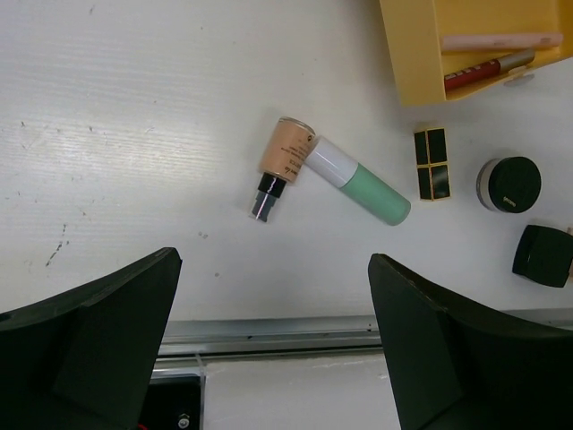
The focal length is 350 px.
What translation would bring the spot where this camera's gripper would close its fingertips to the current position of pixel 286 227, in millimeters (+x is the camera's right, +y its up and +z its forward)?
(6, 8, 199)

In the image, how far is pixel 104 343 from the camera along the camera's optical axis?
9.2 cm

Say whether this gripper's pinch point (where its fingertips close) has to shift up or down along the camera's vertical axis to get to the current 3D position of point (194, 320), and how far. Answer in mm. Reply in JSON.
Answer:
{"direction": "down", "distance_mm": 81}

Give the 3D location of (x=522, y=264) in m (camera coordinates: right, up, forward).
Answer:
(0.277, -0.054, 0.408)

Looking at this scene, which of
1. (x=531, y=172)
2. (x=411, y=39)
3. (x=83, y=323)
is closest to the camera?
(x=83, y=323)

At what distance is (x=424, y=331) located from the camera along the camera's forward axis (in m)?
0.09

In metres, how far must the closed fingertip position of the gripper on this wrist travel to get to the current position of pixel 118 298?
0.07

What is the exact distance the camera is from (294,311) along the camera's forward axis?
359 millimetres

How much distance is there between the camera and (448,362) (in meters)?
0.08

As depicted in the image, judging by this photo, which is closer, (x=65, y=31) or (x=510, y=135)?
(x=65, y=31)

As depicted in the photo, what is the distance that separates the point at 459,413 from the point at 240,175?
28.3cm

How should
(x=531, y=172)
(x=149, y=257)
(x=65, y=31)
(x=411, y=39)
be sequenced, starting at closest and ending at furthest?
1. (x=149, y=257)
2. (x=411, y=39)
3. (x=65, y=31)
4. (x=531, y=172)

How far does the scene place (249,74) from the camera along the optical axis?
0.33 meters

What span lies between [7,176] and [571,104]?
59.6 centimetres

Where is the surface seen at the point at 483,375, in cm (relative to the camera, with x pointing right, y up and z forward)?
(3.6, -2.9, 6.4)

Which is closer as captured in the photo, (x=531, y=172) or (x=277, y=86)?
(x=277, y=86)

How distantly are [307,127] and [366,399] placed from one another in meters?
0.29

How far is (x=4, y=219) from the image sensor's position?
290 millimetres

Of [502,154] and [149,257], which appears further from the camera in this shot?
[502,154]

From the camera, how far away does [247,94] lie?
0.33 m

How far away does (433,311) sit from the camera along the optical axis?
3.35 inches

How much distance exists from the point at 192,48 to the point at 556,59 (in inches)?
13.02

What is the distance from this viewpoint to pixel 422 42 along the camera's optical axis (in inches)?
9.67

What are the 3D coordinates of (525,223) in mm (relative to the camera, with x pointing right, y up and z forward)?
(286, -6, 418)

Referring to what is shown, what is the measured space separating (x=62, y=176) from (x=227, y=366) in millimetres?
228

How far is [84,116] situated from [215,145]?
0.366 feet

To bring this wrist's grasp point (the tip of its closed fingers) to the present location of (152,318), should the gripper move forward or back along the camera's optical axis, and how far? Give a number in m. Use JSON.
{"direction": "back", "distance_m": 0.026}
